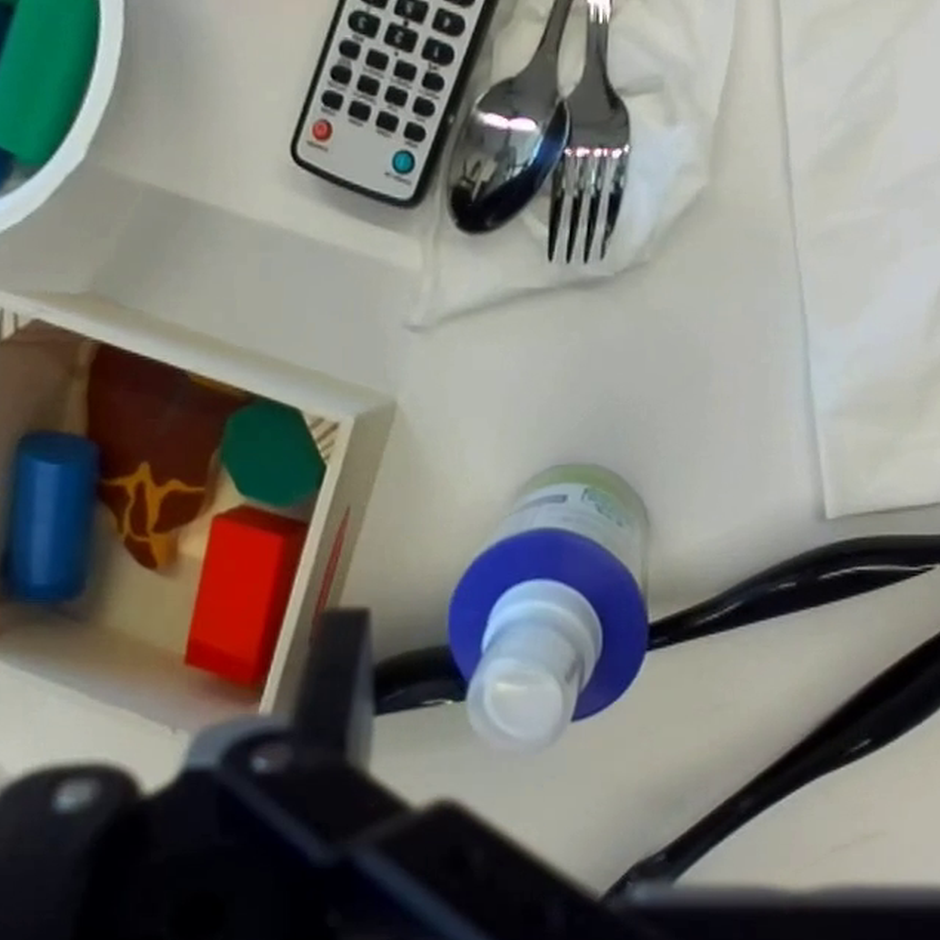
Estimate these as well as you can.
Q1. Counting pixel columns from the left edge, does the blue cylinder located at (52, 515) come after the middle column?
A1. no

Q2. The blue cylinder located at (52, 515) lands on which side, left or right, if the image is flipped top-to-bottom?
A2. left

